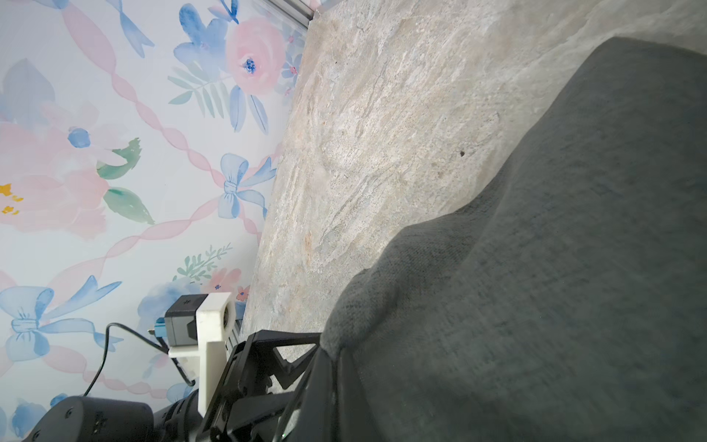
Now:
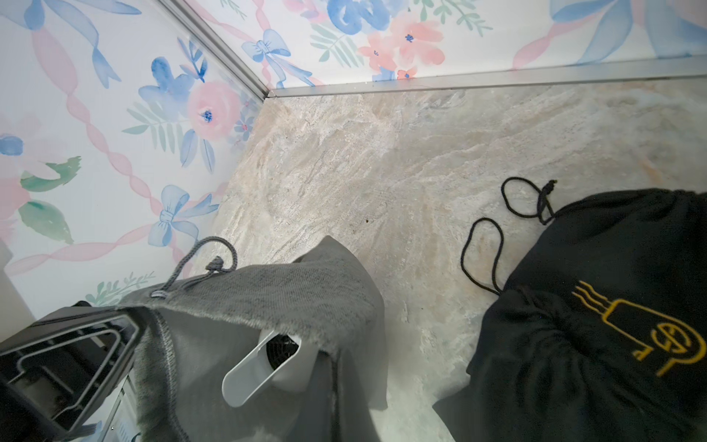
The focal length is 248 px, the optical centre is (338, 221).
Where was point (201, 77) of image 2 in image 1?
[234, 18]
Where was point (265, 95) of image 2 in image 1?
[310, 19]
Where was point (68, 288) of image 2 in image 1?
[161, 264]
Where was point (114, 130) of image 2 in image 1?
[161, 103]
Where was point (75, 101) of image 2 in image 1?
[119, 78]
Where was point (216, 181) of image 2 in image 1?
[273, 142]
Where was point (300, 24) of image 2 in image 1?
out of view
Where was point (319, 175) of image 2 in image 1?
[380, 101]
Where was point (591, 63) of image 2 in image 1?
out of view
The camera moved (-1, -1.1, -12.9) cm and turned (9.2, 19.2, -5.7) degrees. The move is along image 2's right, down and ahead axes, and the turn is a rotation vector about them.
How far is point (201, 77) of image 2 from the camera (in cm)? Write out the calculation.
Match in image 1: (234, 18)
Lens distortion: small, but non-square pixels can throw off triangulation
Estimated depth ≈ 59.4 cm
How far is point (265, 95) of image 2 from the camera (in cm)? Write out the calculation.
Match in image 1: (310, 19)
Lens distortion: small, but non-square pixels can throw off triangulation
Estimated depth ≈ 68.2 cm
